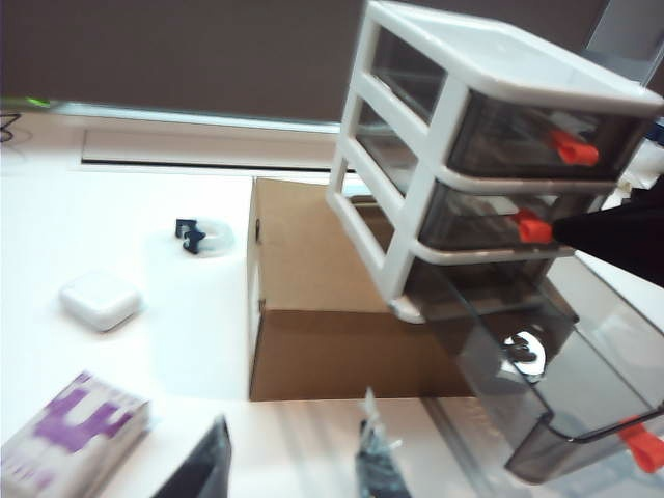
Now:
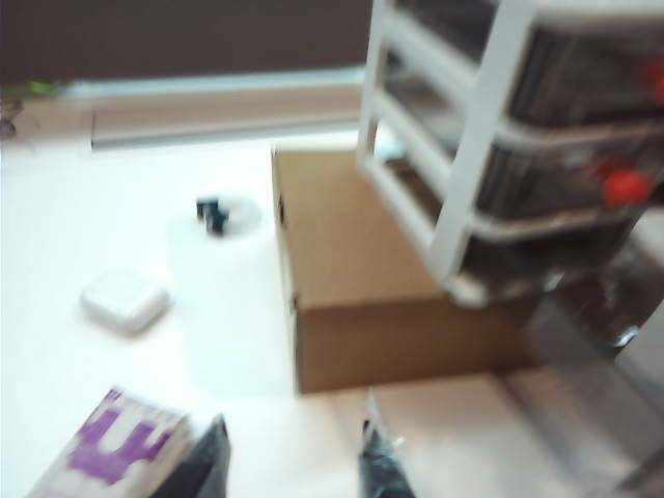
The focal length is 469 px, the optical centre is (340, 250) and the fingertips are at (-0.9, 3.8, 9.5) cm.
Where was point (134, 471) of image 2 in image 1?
[94, 444]
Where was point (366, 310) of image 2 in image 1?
[322, 319]
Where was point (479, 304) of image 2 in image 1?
[418, 318]
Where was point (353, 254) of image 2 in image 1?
[316, 271]
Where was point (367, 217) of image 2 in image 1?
[331, 242]
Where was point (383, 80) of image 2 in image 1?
[355, 131]
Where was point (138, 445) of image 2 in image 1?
[101, 422]
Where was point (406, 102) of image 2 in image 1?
[371, 150]
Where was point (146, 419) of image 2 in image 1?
[111, 400]
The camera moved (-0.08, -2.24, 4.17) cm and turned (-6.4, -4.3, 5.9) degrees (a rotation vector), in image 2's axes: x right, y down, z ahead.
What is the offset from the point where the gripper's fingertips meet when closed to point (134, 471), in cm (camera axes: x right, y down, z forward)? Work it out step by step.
Same point in image 1: (94, 444)
Lens distortion: small
Without the rotation = (94, 444) rotated by (6.4, 4.3, -5.9) degrees = (163, 400)
Shift in y = 400 - 471 = -71 px
Pixels from centre = 400 - 250 = 150 px
Depth = (focal length · move down - pixels from centre · move ahead) / shift = (469 · (-2.24) - 150 · 4.17) / (-71) = (-1050.56 - 625.5) / (-71) = -1676.06 / (-71) = 23.6 cm
Right of the camera = (x - centre x) · depth / focal length = (134 - 340) · 23.6 / 469 = -10.4 cm
Down from the camera = (y - centre y) · depth / focal length = (471 - 250) · 23.6 / 469 = 11.1 cm
From the fingertips = (right, down, depth) - fingertips = (-10.4, 11.1, 23.6) - (-0.9, 3.8, 9.5) = (-9.5, 7.3, 14.1) cm
Between the fingers? no
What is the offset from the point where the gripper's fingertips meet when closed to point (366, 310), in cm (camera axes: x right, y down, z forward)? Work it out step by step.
Same point in image 1: (322, 319)
Lens distortion: small
Without the rotation = (322, 319) rotated by (6.4, 4.3, -5.9) degrees = (362, 266)
Shift in y = 266 - 310 = -44 px
Pixels from centre = 266 - 250 = 16 px
Depth = (focal length · move down - pixels from centre · move ahead) / shift = (469 · (-2.24) - 16 · 4.17) / (-44) = (-1050.56 - 66.72) / (-44) = -1117.28 / (-44) = 25.4 cm
Right of the camera = (x - centre x) · depth / focal length = (366 - 340) · 25.4 / 469 = 1.4 cm
Down from the camera = (y - centre y) · depth / focal length = (310 - 250) · 25.4 / 469 = 3.2 cm
From the fingertips = (right, down, depth) - fingertips = (1.4, 3.2, 25.4) - (-0.9, 3.8, 9.5) = (2.3, -0.6, 15.9) cm
Between the fingers? no
